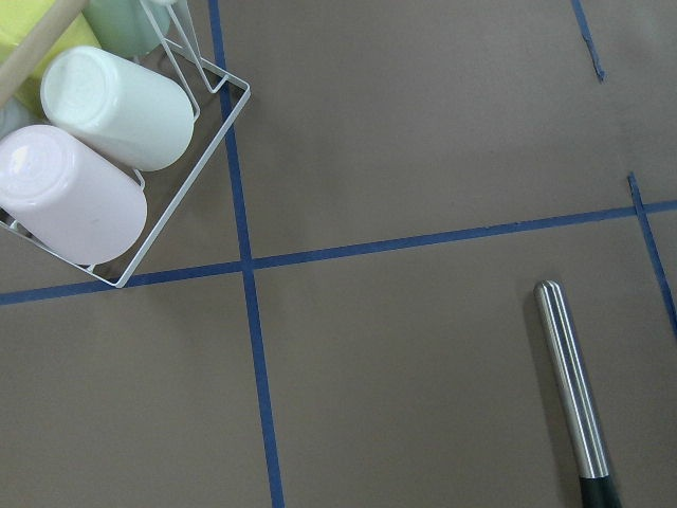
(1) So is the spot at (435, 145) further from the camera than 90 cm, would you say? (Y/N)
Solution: N
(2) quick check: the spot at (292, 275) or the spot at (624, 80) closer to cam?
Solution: The spot at (292, 275) is the nearer one.
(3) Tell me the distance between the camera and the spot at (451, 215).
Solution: 48.3 cm, roughly.
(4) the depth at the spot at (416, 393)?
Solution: 44.2 cm.
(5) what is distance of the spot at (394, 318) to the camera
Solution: 45.5 cm from the camera.
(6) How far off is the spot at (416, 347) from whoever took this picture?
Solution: The spot at (416, 347) sits about 45.1 cm away.
